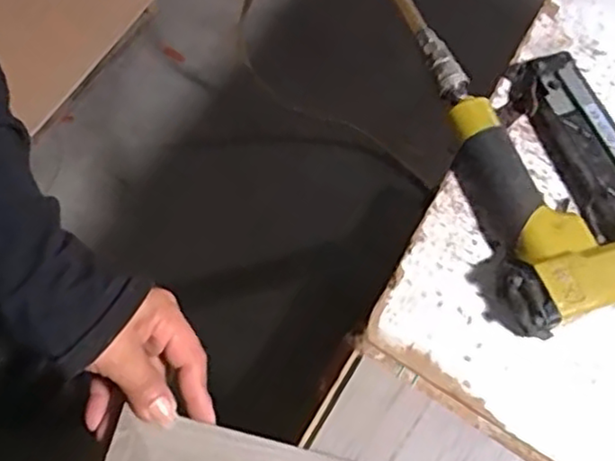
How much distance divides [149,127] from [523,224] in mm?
1051

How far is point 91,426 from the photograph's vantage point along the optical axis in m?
0.417

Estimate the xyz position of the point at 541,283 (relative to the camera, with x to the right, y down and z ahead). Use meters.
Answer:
(0.150, 0.033, 0.446)

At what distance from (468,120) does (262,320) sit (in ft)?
3.089

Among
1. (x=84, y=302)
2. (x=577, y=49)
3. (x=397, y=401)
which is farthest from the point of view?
(x=577, y=49)

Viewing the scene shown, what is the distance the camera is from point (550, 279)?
17.58 inches

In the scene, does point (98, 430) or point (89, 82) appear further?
point (89, 82)

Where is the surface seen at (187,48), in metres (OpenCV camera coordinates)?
(-0.291, -0.443, 1.601)

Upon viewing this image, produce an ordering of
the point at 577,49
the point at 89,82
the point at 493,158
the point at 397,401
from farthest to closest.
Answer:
the point at 89,82, the point at 577,49, the point at 493,158, the point at 397,401

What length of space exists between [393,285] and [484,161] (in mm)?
113

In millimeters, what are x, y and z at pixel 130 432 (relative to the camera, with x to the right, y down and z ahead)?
(-103, 117, 404)

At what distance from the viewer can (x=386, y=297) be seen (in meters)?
0.471

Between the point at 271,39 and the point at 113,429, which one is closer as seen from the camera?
the point at 113,429

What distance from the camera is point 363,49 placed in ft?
4.780

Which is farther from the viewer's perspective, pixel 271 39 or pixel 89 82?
pixel 271 39

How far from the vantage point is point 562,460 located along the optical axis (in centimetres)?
44.6

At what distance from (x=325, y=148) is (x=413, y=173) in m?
0.182

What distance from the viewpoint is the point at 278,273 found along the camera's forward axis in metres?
1.392

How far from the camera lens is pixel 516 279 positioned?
450 millimetres

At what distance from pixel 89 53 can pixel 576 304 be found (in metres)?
1.180

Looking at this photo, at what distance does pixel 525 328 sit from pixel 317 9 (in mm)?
1187

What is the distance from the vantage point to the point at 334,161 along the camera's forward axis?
4.484 feet

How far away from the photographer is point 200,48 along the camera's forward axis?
160.2cm
